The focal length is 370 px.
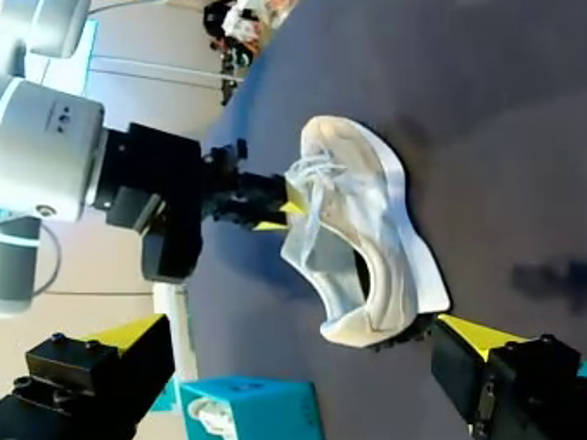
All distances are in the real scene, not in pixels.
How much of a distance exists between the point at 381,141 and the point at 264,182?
161mm

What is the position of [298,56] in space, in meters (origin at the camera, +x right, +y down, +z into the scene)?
(0.008, -0.279, 0.584)

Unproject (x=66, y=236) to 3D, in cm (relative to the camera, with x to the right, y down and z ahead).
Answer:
(-143.0, 13.6, 199.8)

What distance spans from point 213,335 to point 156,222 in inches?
30.03

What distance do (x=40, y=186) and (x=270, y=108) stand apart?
0.52 m

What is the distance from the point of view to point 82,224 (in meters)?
2.06

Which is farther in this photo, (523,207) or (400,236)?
(400,236)

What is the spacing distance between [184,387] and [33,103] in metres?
0.67

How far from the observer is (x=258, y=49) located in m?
2.51

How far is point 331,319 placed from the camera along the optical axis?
0.35 m

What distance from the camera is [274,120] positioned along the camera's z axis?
0.66 meters

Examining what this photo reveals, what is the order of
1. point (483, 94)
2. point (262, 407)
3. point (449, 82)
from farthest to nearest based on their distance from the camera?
1. point (262, 407)
2. point (449, 82)
3. point (483, 94)

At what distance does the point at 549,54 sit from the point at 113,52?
2.85 meters

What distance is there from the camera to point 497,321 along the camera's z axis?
0.29m

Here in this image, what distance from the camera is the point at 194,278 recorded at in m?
1.10

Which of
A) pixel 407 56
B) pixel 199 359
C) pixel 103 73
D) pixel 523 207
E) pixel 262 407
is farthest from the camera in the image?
pixel 103 73

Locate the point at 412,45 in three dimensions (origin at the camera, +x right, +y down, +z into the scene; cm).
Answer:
(13.8, -19.8, 37.2)

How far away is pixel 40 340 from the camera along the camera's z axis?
181.2 cm

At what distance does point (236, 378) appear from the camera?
740mm

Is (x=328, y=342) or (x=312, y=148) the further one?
(x=328, y=342)

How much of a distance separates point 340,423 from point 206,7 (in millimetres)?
2990

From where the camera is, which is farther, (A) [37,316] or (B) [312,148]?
(A) [37,316]

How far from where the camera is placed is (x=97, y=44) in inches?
89.16
